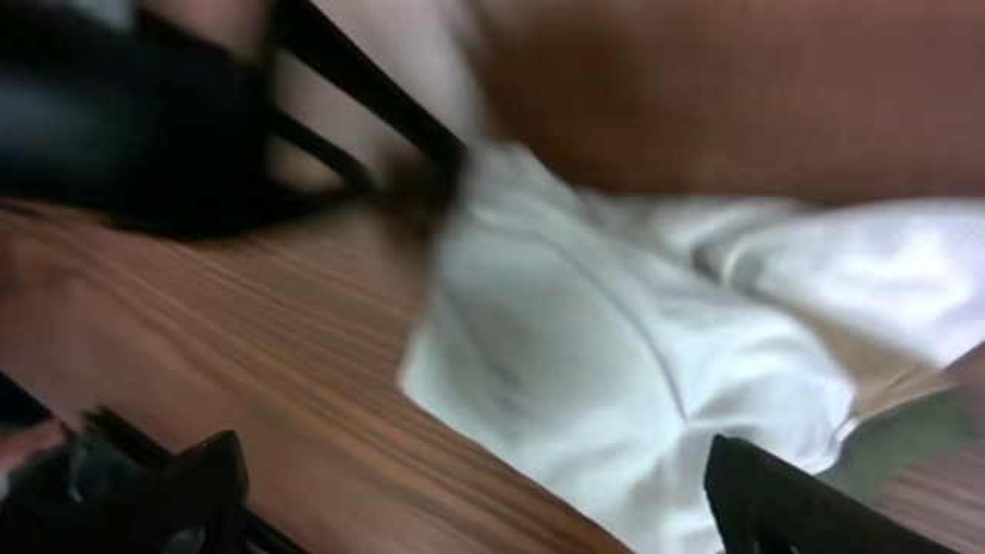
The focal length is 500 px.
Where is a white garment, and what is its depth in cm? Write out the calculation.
Pixel: (644, 325)
Endpoints: (416, 332), (933, 391)
Apparent span = √((933 - 416)² + (391 - 332)²) = 520 px
Real span ≈ 20.1 cm
Depth = focal length · real span / apparent span = 500 · 20.1 / 520 = 19.3 cm
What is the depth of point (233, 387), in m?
0.354
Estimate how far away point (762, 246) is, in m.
0.173
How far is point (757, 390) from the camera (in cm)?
17.9
